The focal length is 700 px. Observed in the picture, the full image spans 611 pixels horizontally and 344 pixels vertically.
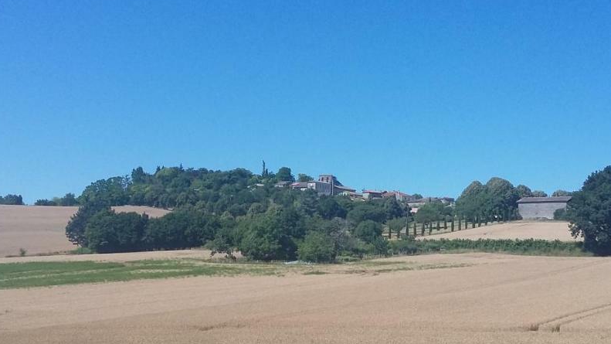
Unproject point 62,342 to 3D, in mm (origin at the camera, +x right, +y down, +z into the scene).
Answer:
(-8332, 5836, 24167)

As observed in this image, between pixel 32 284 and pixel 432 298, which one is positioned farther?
pixel 32 284

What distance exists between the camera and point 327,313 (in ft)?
104

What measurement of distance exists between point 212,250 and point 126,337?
54923mm

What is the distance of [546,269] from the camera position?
59907 mm

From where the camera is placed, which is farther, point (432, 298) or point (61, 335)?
point (432, 298)

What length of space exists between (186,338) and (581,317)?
55.9ft

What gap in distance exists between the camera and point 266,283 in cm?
4989

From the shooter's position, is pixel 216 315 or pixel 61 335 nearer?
pixel 61 335

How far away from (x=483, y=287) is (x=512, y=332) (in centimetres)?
1929

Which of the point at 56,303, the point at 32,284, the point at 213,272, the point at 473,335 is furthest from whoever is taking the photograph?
the point at 213,272

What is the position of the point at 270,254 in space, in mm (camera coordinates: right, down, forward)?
(-3757, 9011, 76224)

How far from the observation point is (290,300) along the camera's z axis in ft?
124

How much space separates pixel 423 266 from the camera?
6567 centimetres

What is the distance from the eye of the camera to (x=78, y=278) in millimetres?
53266

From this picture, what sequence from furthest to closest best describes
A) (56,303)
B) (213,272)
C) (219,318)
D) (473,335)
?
(213,272) → (56,303) → (219,318) → (473,335)

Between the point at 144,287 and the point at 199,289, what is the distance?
3.91m

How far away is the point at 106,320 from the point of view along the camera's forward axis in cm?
3022

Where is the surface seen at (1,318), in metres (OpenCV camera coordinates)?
(-13.42, 6.50, 31.24)

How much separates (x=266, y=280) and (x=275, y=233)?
79.3 ft

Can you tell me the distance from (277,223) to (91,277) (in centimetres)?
2730

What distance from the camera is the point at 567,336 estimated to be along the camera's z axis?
24805 millimetres

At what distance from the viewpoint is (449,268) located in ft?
201
